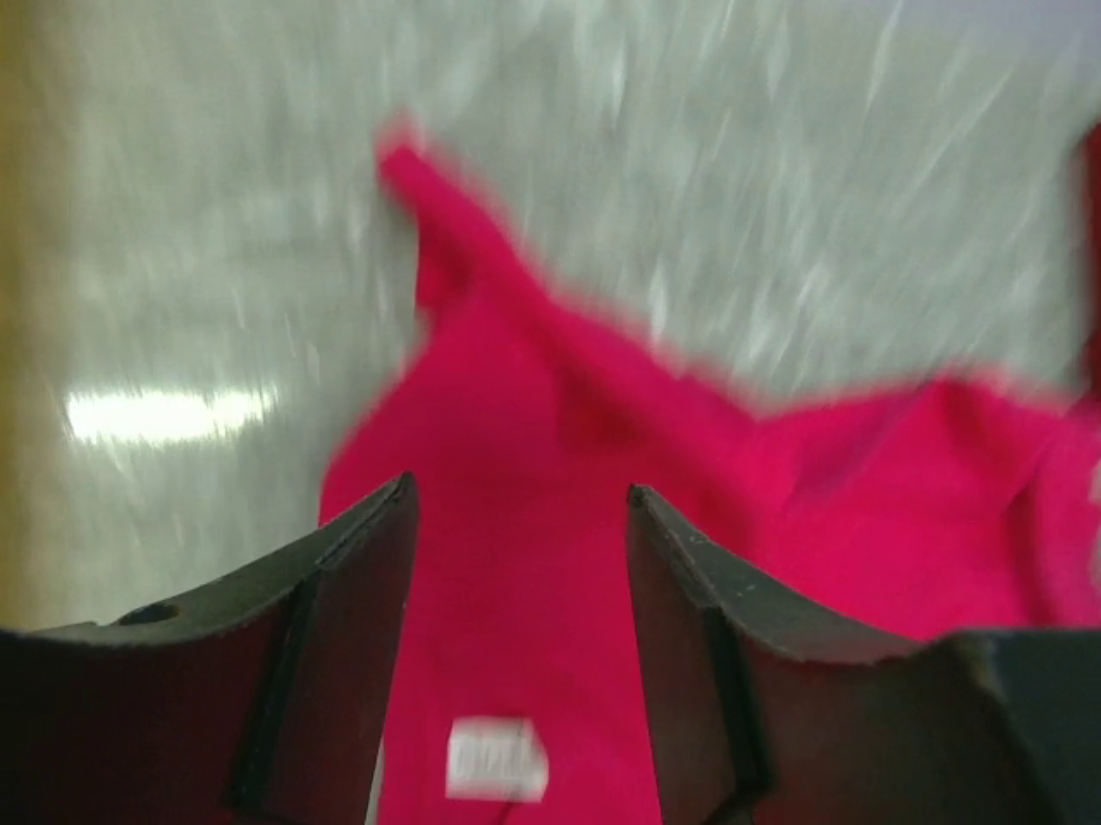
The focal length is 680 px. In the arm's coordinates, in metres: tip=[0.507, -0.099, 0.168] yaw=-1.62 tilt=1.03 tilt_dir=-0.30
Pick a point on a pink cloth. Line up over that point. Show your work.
Pink cloth: pixel (926, 507)
Spot straight below the gripper: (404, 488)
Gap right in the image ~ 0.292 m
Gap up in the image ~ -0.009 m
Image right, in the arm's axes = (cos(yaw), sin(yaw)) = (cos(-1.62), sin(-1.62)) = (-0.049, -0.999)
Image up, in the arm's axes = (-sin(yaw), cos(yaw)) = (0.999, -0.049)
Move = gap right * image right + gap up * image up = 0.292 * (-0.049, -0.999) + (-0.009) * (0.999, -0.049) = (-0.023, -0.291) m
New position = tip + move = (0.507, -0.099) + (-0.023, -0.291) = (0.484, -0.390) m
Distance to move = sqrt((-0.023)**2 + (-0.291)**2) = 0.292 m
Already lined up (within 0.02 m)? 0.292 >= 0.02, so no
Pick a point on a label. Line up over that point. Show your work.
Label: pixel (494, 755)
Spot straight below the gripper: (404, 488)
Gap right in the image ~ 0.043 m
Gap up in the image ~ -0.115 m
Image right, in the arm's axes = (cos(yaw), sin(yaw)) = (cos(-1.62), sin(-1.62)) = (-0.049, -0.999)
Image up, in the arm's axes = (-sin(yaw), cos(yaw)) = (0.999, -0.049)
Move = gap right * image right + gap up * image up = 0.043 * (-0.049, -0.999) + (-0.115) * (0.999, -0.049) = (-0.117, -0.037) m
New position = tip + move = (0.507, -0.099) + (-0.117, -0.037) = (0.390, -0.136) m
Distance to move = sqrt((-0.117)**2 + (-0.037)**2) = 0.123 m
Already lined up (within 0.02 m)? 0.123 >= 0.02, so no
